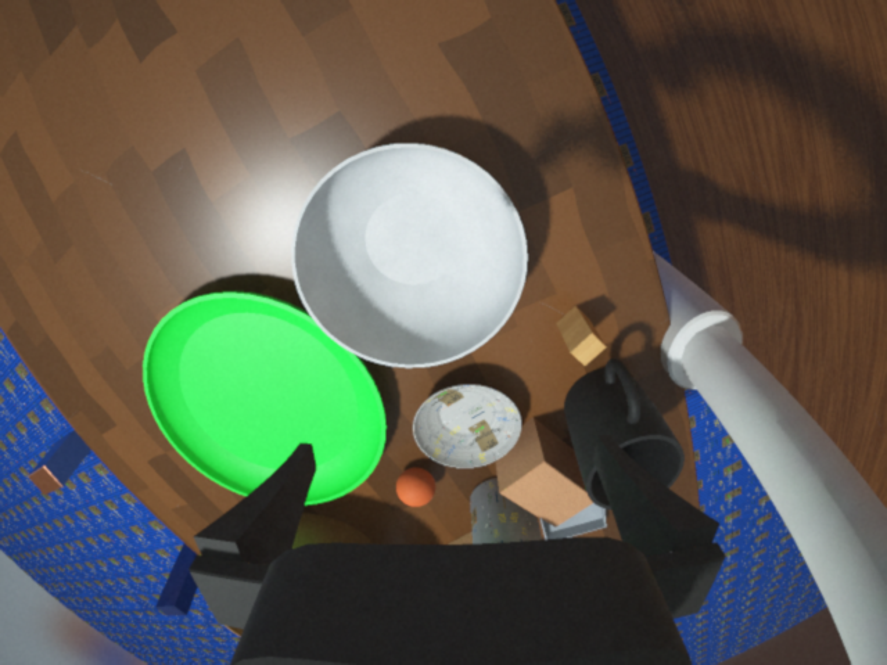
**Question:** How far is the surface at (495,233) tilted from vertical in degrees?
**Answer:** Approximately 43°

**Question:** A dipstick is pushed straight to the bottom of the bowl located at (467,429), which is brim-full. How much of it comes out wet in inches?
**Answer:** Approximately 1.0 inches

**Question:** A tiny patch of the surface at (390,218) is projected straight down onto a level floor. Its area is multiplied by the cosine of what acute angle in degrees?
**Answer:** Approximately 0°

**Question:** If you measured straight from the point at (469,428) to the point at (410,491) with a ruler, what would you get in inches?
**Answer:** Approximately 3.5 inches

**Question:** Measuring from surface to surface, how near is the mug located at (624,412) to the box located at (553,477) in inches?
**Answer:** Approximately 0.7 inches

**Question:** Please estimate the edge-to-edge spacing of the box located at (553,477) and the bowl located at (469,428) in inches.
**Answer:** Approximately 0.2 inches

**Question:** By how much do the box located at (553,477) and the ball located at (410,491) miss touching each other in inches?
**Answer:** Approximately 2.8 inches

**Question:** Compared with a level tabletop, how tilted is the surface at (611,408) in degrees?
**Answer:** Approximately 88°

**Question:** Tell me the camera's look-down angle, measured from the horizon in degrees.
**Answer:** Approximately 62°

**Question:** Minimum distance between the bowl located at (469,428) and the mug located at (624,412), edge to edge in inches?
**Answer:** Approximately 1.8 inches

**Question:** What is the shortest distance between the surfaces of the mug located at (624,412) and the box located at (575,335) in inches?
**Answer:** Approximately 0.9 inches

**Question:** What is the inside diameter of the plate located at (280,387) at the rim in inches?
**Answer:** Approximately 10.0 inches

